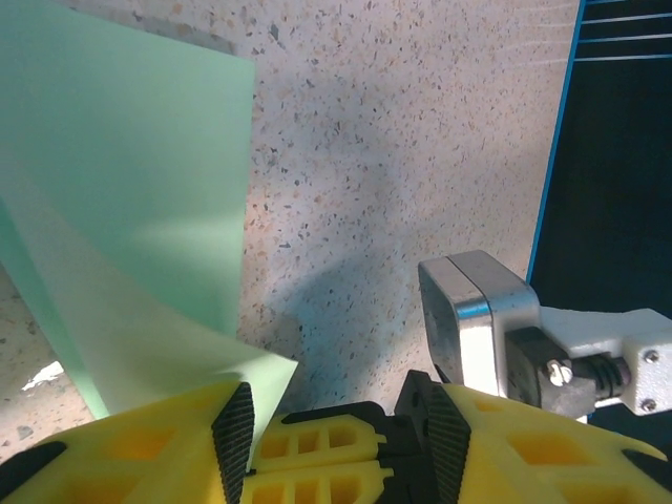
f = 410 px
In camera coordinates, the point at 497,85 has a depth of 27 centimetres.
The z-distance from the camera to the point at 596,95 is 44 centimetres.
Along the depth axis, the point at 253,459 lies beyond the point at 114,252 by 3 centimetres.
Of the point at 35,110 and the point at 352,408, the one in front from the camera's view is the point at 35,110.
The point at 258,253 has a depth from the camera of 14 centimetres.
